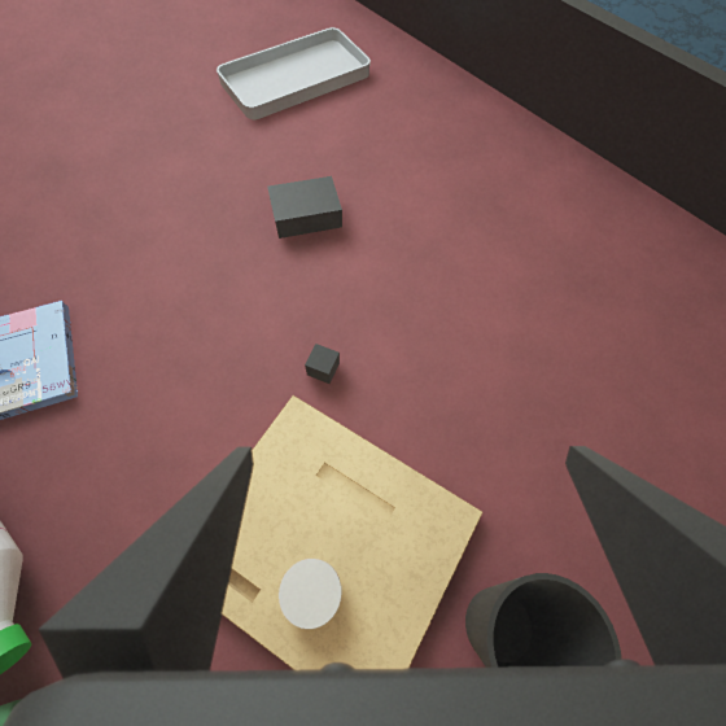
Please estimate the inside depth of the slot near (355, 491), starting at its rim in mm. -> approximately 3 millimeters
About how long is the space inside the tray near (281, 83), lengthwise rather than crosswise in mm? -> approximately 165 millimeters
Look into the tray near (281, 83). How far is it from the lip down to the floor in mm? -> approximately 14 millimeters
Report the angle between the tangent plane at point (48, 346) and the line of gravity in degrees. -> approximately 90 degrees
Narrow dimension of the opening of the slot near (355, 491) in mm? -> approximately 12 millimeters
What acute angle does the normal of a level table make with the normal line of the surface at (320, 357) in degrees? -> approximately 0 degrees
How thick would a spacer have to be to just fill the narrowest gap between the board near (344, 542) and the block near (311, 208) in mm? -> approximately 171 millimeters
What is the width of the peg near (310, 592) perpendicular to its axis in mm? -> approximately 39 millimeters
